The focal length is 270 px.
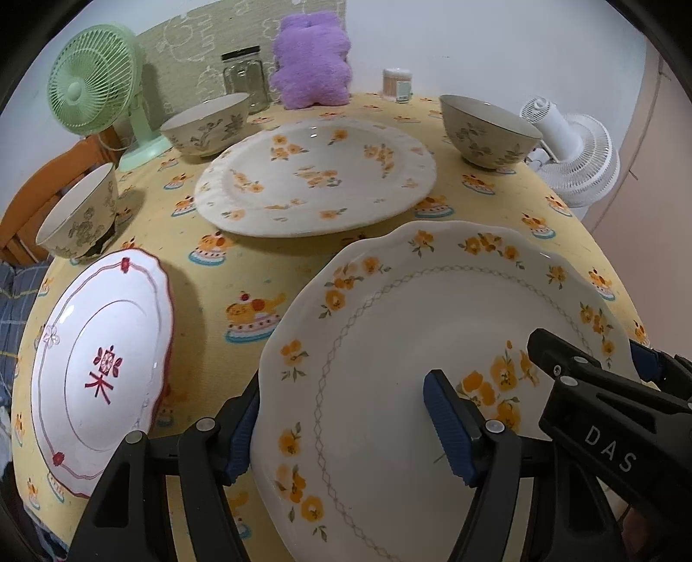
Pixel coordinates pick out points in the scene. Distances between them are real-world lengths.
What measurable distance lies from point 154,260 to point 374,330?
0.472 feet

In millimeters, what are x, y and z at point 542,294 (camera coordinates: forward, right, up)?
(136, 122, 5)

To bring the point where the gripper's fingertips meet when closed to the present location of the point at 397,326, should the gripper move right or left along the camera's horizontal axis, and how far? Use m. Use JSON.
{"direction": "right", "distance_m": 0.025}

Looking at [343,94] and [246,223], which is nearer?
[246,223]

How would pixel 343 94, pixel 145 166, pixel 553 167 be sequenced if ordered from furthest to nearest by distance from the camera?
pixel 553 167, pixel 343 94, pixel 145 166

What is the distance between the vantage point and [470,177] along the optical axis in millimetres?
241

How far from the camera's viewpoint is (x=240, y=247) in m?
0.18

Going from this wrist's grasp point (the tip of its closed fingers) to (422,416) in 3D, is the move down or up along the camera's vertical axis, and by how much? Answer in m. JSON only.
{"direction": "down", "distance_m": 0.019}

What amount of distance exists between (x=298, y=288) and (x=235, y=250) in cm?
6.4

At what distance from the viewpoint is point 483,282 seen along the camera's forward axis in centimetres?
14.4

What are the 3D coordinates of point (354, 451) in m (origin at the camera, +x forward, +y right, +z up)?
(0.100, 0.002, -0.063)

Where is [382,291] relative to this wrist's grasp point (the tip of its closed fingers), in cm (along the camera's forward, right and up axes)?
(0.4, 1.7, 4.0)

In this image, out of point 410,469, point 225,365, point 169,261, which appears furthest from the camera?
point 169,261

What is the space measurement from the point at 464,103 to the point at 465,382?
0.33 m

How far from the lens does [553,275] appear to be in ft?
0.43

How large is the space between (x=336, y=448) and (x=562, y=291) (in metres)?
0.16

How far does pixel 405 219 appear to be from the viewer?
0.20 metres

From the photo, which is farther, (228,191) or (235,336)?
(228,191)

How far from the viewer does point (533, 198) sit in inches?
9.08

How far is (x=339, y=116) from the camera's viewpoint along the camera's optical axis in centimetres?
33.7

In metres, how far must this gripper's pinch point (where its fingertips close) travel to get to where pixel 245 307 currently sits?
0.08

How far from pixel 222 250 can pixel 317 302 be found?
114 millimetres

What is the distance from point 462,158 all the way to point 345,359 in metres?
0.28

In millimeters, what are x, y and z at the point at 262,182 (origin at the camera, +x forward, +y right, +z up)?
(220, -80, 111)

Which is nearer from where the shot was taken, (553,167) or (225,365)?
(225,365)

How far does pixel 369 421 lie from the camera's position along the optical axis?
0.359ft

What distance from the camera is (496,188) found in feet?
0.77
